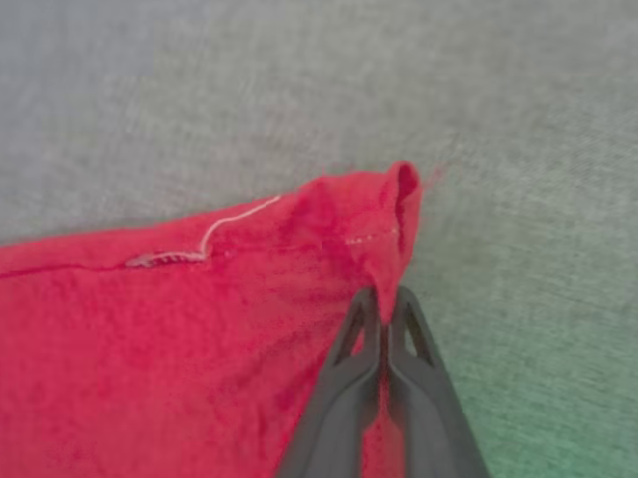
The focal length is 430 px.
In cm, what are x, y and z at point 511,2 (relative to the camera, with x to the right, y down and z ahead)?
(5.8, -7.3, 12.4)

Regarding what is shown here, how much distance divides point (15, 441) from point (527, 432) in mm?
126

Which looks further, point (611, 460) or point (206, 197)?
point (206, 197)

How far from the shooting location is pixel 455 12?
0.415 ft

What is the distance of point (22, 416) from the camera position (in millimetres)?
118

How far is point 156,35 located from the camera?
144 millimetres

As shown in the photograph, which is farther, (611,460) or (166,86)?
(166,86)

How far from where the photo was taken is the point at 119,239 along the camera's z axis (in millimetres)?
123

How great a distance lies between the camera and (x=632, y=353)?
3.94 inches

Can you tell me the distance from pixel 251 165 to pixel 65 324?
0.063m

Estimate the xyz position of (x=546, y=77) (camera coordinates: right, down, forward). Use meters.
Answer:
(0.065, -0.047, 0.117)

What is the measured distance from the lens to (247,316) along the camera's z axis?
11.1 cm

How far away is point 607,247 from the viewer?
105mm

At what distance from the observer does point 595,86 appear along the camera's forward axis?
11.4cm

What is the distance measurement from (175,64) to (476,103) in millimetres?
93

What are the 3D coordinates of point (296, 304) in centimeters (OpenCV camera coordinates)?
(-0.5, 1.6, 10.9)

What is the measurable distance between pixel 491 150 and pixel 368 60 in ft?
0.151

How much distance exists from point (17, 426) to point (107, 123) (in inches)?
3.39

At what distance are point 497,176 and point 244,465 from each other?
96 mm

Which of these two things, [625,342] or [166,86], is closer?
[625,342]

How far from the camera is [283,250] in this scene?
112 millimetres
